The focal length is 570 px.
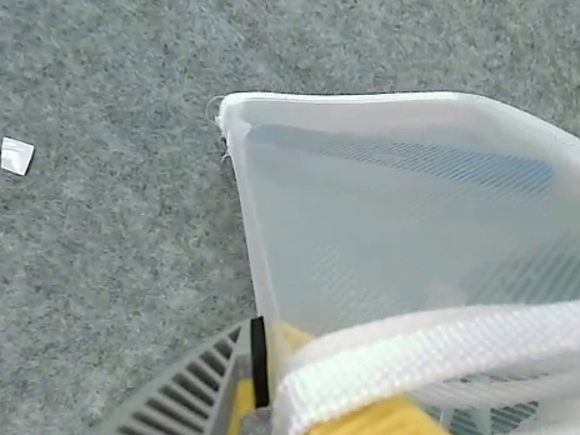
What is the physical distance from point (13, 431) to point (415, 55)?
0.262 m

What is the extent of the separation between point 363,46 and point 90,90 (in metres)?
0.135

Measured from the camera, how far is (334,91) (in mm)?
287

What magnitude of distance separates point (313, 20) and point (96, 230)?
0.482ft

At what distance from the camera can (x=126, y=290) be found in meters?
0.262

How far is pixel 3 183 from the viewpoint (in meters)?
0.256

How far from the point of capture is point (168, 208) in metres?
0.268

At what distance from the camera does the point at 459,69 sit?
0.302m

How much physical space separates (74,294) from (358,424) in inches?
8.26

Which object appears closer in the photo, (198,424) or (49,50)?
(198,424)

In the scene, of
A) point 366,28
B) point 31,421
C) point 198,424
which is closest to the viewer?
point 198,424

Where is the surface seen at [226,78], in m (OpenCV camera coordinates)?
(-0.030, -0.067, 0.278)

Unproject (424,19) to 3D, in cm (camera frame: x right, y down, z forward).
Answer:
(7.1, -10.4, 30.0)

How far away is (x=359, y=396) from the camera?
0.259 feet

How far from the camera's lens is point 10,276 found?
0.832 ft

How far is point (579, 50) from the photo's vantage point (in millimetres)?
317

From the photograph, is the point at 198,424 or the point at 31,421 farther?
the point at 31,421
